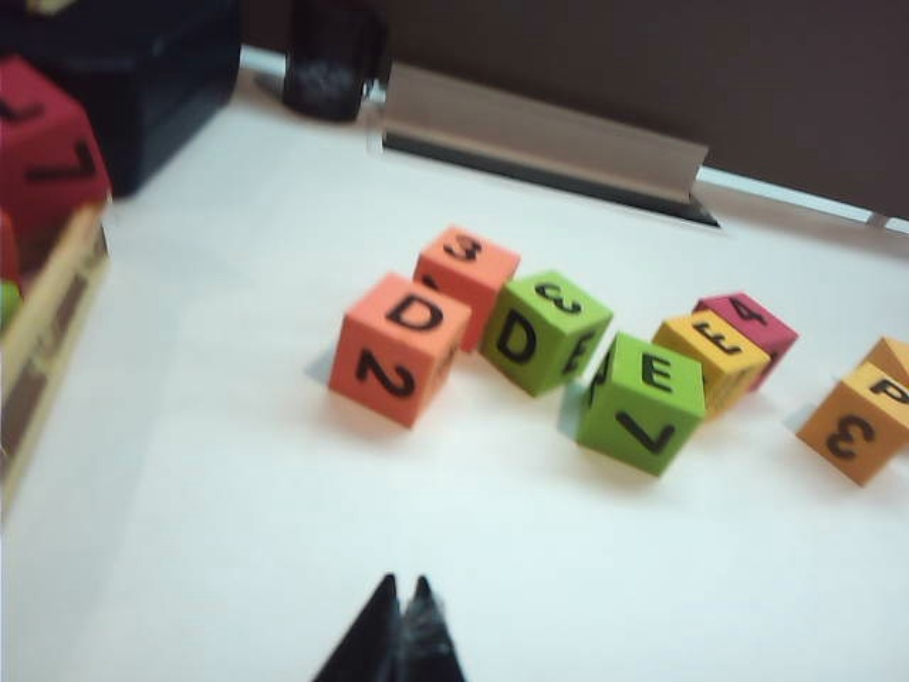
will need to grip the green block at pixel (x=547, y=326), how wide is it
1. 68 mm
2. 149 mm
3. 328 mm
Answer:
1. 68 mm
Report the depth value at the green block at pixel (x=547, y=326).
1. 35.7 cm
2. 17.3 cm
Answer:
1. 35.7 cm
